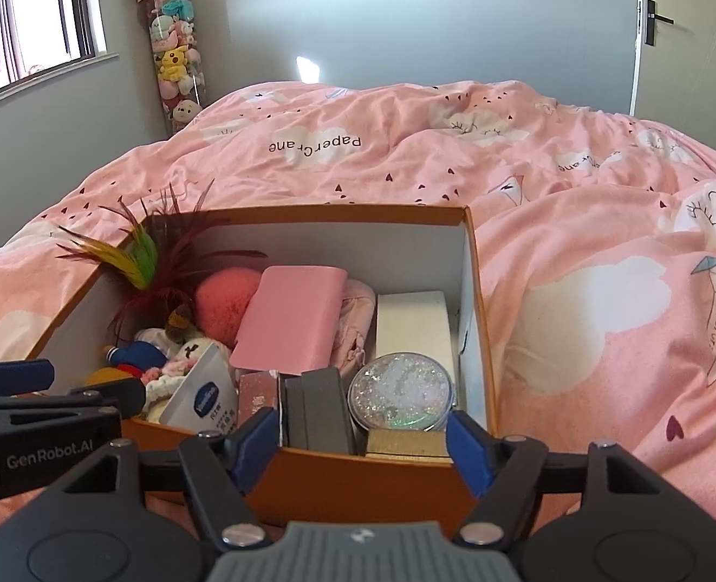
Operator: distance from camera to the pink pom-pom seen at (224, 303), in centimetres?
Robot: around 32.0 cm
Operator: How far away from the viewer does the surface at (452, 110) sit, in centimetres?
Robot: around 81.9 cm
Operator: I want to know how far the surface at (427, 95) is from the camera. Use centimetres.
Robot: around 83.5 cm
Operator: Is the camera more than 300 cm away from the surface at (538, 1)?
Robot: no
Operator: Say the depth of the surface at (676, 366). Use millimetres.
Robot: around 170 mm
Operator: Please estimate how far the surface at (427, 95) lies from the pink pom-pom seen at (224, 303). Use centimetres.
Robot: around 73.5 cm
